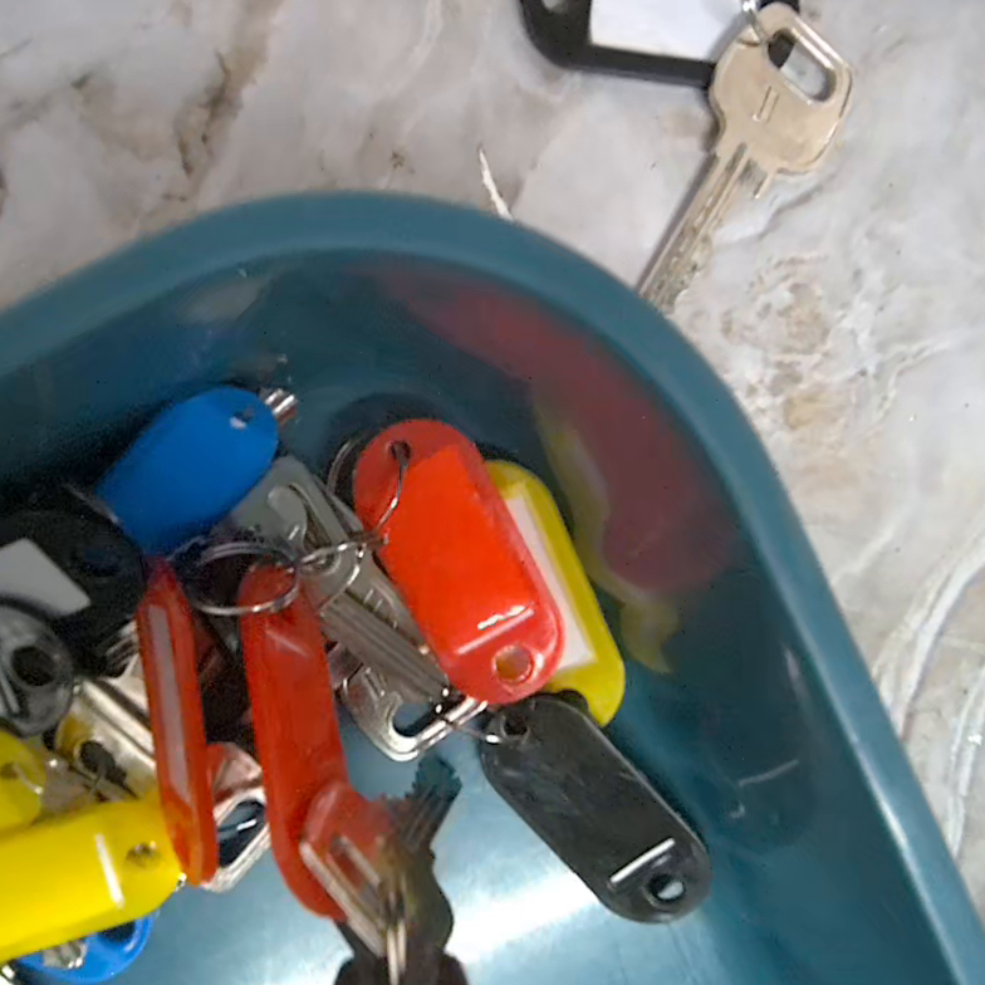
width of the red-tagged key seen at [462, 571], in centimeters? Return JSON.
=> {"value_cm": 1.8}
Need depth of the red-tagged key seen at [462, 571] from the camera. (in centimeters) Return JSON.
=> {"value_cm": 12.0}
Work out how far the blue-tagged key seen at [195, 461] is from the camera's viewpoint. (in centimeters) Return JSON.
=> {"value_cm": 12.0}
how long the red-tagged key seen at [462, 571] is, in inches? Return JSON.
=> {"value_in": 1.6}
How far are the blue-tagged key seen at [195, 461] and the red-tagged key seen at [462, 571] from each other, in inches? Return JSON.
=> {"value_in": 1.6}
